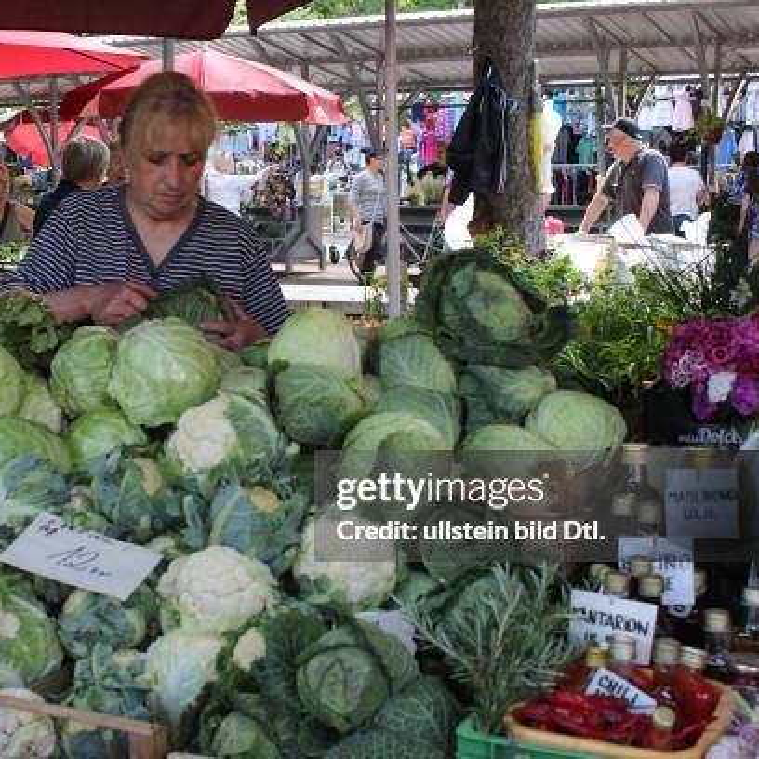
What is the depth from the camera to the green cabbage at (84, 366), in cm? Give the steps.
Opposite edges: (84, 325), (84, 413)
Physical span across the line of sight ≈ 19.7 cm
Span in the image = 413 - 325 = 88 px
Focal length ≈ 1210 px
Depth = focal length · physical span / span in the image = 1210 · 19.7 / 88 = 270.9 cm
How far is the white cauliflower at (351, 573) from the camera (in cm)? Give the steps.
Opposite edges: (299, 543), (394, 589)
Physical span across the line of sight ≈ 18.9 cm
Span in the image = √((394 - 299)² + (589 - 543)²) = 106 px
Depth = focal length · physical span / span in the image = 1210 · 18.9 / 106 = 215.7 cm
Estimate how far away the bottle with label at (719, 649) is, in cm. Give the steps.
Opposite edges: (717, 608), (717, 679)
Physical span across the line of sight ≈ 11.4 cm
Span in the image = 679 - 608 = 71 px
Depth = focal length · physical span / span in the image = 1210 · 11.4 / 71 = 194.3 cm
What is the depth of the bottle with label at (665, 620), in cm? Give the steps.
Opposite edges: (645, 574), (664, 637)
Physical span across the line of sight ≈ 10.6 cm
Span in the image = √((664 - 645)² + (637 - 574)²) = 66 px
Depth = focal length · physical span / span in the image = 1210 · 10.6 / 66 = 194.3 cm
